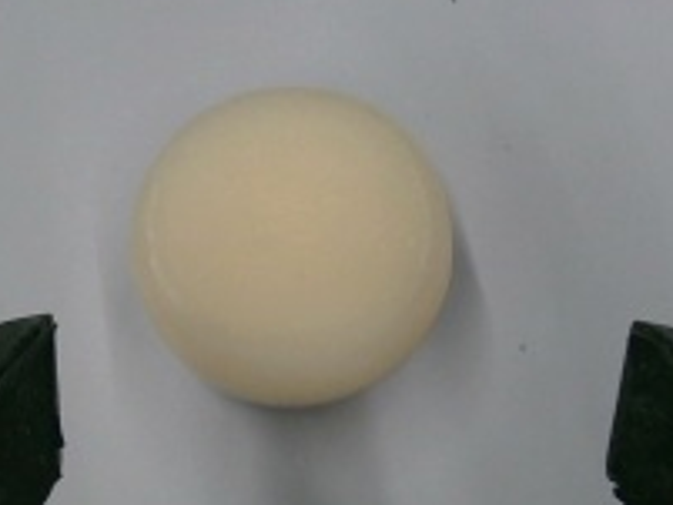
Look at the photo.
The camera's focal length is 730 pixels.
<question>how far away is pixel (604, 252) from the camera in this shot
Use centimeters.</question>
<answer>Approximately 18.3 cm.</answer>
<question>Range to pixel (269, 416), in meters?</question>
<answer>Maybe 0.165 m.</answer>
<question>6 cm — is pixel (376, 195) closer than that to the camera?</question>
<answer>no</answer>
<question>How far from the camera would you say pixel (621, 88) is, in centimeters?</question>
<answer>Depth: 19.9 cm.</answer>
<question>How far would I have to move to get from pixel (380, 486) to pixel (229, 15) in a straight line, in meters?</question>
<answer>roughly 0.130 m</answer>
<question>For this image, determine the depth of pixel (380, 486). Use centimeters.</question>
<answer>Looks like 16.1 cm.</answer>
